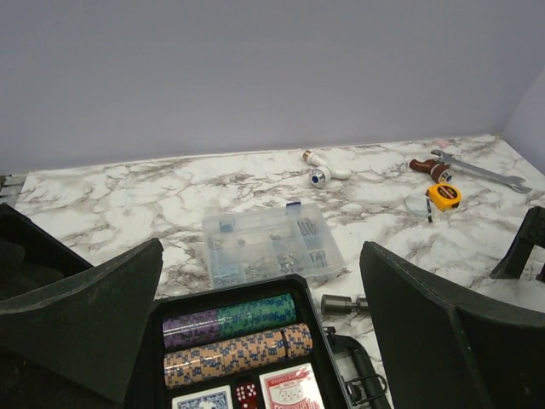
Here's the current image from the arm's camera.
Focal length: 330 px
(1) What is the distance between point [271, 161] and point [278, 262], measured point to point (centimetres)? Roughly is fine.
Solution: I get 29 cm.
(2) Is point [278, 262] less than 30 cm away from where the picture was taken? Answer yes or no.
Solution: no
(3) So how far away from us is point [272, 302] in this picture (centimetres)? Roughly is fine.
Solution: 44 cm, roughly.
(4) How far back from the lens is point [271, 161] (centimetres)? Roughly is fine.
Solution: About 72 cm.
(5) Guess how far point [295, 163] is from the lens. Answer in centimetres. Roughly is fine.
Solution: Looks like 73 cm.
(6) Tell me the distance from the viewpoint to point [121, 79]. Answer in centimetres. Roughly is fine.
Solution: I'd say 57 cm.
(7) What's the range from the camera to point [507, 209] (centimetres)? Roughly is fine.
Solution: It's about 68 cm away.
